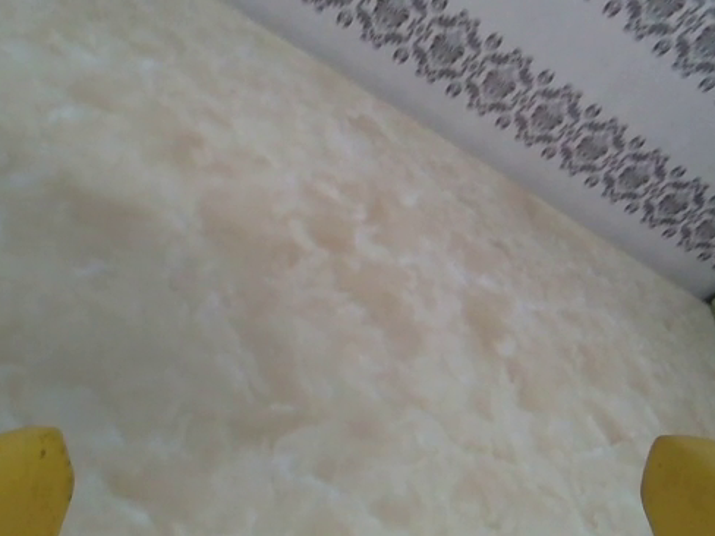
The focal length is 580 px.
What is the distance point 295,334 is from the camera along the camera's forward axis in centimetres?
32.6

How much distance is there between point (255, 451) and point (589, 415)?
27.3 centimetres

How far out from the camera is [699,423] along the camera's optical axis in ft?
1.68

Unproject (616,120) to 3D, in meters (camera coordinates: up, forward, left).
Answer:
(0.139, 0.539, -0.244)

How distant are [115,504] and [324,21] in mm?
414

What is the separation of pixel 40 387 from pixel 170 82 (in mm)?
231

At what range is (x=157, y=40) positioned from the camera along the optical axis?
406 mm

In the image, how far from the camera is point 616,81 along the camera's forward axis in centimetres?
51.2

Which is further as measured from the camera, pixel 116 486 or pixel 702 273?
pixel 702 273

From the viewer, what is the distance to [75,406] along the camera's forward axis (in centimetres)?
24.2

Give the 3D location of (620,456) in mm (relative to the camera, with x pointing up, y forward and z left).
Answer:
(-138, 425, -192)

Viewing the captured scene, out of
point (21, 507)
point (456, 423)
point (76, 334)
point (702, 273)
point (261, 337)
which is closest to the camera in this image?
point (21, 507)

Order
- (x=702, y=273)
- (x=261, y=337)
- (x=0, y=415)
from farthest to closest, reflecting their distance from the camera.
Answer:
1. (x=702, y=273)
2. (x=261, y=337)
3. (x=0, y=415)

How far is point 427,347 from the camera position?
37.8 cm

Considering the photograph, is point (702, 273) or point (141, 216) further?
point (702, 273)

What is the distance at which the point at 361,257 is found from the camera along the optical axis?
39.3 centimetres

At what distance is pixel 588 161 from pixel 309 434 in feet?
1.39

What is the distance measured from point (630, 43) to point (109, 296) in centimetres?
45.9

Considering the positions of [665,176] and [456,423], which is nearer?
[456,423]

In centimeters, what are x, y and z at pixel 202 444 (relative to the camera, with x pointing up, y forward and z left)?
(-8.0, 26.2, 7.0)

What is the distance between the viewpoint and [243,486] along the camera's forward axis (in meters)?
0.26

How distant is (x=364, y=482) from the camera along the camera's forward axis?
296mm

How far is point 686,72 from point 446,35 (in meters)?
0.21
